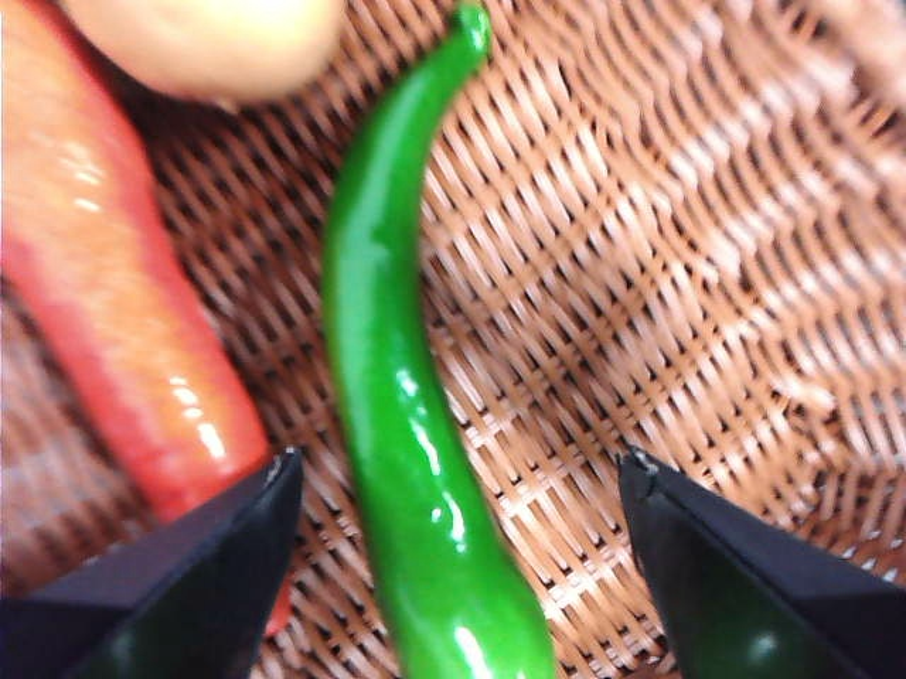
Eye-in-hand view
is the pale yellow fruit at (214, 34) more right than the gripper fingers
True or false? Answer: false
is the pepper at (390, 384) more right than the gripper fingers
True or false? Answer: false
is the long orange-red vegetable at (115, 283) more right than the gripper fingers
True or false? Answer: false
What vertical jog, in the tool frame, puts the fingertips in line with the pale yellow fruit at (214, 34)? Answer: 8.3 cm up
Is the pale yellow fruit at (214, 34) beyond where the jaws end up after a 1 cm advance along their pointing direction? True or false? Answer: true
